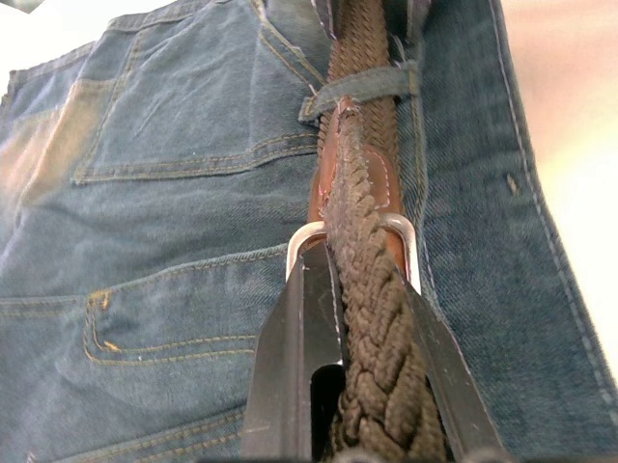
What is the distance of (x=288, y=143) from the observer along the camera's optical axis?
0.588ft

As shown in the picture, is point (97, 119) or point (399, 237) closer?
point (399, 237)

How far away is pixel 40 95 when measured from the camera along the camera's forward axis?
1.184 ft

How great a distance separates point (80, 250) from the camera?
22.2 cm

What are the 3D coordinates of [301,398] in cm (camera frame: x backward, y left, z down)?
(-5.6, 0.1, 2.5)

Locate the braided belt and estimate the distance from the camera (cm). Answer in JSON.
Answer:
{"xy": [372, 318], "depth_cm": 6.2}

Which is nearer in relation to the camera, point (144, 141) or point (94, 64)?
point (144, 141)

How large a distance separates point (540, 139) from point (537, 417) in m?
0.09

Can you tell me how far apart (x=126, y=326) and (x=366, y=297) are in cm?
15.3

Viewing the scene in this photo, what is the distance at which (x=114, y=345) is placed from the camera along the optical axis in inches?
7.01

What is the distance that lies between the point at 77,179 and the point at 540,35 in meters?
0.27

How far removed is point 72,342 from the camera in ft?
0.63

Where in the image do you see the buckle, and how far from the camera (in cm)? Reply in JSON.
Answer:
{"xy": [306, 234], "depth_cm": 10.0}

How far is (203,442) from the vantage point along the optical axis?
0.463 ft

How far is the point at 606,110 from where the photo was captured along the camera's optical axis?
0.386ft

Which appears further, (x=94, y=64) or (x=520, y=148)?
(x=94, y=64)

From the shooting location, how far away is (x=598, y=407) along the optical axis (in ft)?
0.31

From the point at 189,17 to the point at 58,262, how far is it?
7.92 inches

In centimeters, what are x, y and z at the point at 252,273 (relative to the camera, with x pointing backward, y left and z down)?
(-15.6, 2.2, 1.7)
